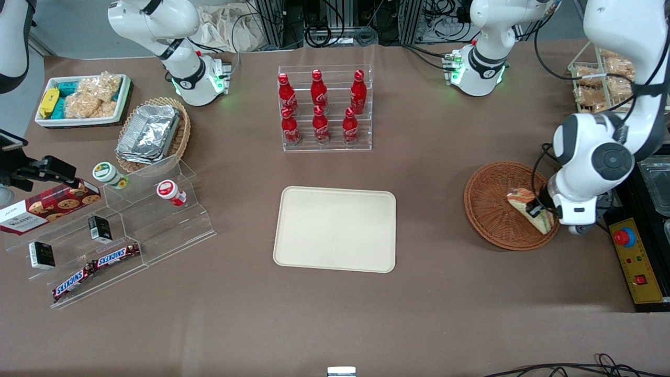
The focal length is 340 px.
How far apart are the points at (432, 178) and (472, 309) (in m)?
0.419
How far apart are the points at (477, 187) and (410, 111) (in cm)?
36.2
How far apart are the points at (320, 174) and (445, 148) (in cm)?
43.9
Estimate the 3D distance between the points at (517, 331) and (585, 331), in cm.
18.5
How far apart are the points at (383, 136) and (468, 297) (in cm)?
58.4
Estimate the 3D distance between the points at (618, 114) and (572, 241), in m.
0.508
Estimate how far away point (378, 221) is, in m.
1.089
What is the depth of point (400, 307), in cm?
99.3
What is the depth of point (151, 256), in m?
1.071
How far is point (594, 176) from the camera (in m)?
0.635
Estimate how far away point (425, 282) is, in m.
1.015
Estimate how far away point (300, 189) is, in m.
1.142
